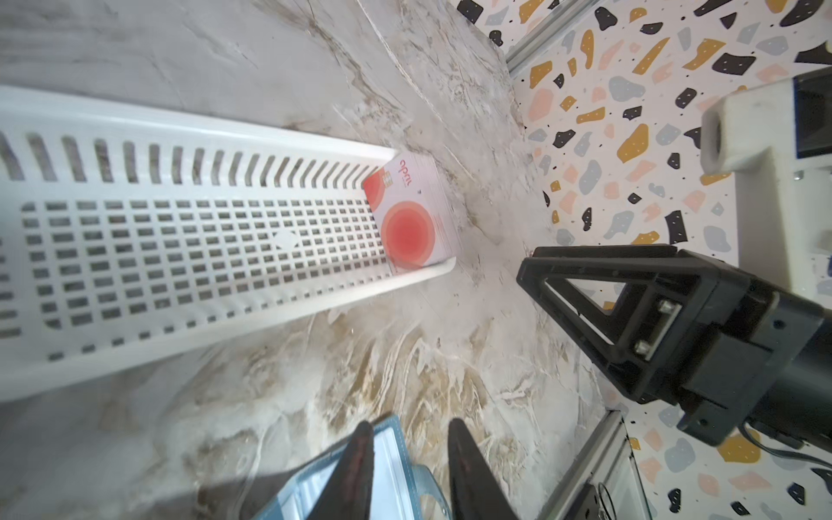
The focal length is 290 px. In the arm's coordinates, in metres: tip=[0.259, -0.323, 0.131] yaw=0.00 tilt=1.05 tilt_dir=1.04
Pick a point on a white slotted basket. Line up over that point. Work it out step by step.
White slotted basket: pixel (189, 230)
Going straight down, the gripper lands at: (278, 422)
Offset right in the image: about -0.066 m
Offset up in the image: about 0.099 m
Image right, in the arm's axes = (cos(yaw), sin(yaw)) = (cos(0.00), sin(0.00)) = (1.000, 0.000)
Image up, in the arm's axes = (-sin(yaw), cos(yaw)) = (0.000, 1.000)
Move = offset right * image right + offset up * image up = -0.066 * (1.000, 0.000) + 0.099 * (0.000, 1.000) = (-0.066, 0.099) m
New position = tip + move = (0.259, -0.323) + (-0.066, 0.099) = (0.193, -0.224) m
Length of the move = sqrt((-0.066)^2 + 0.099^2) = 0.119 m
Lined up before the move (within 0.02 m)? 0.119 >= 0.02, so no
